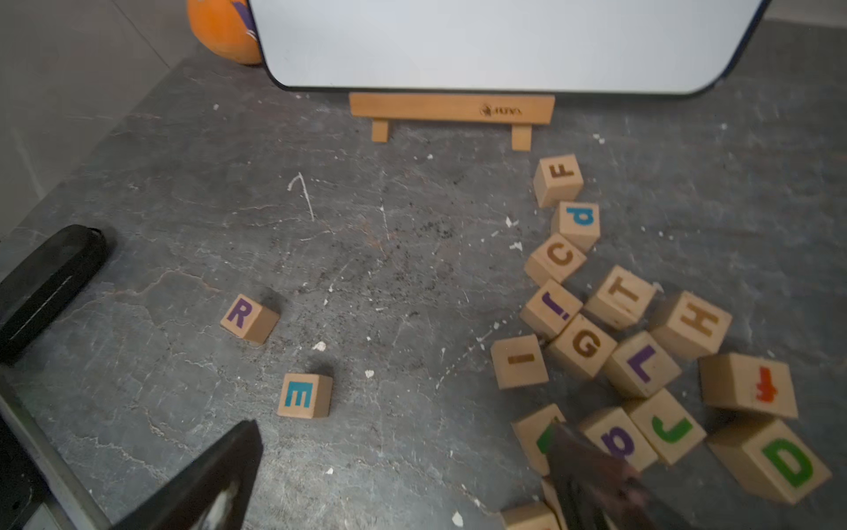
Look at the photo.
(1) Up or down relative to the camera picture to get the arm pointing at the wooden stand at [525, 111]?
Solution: up
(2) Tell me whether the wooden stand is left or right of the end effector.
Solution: right
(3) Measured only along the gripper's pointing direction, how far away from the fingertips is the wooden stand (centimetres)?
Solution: 22.6
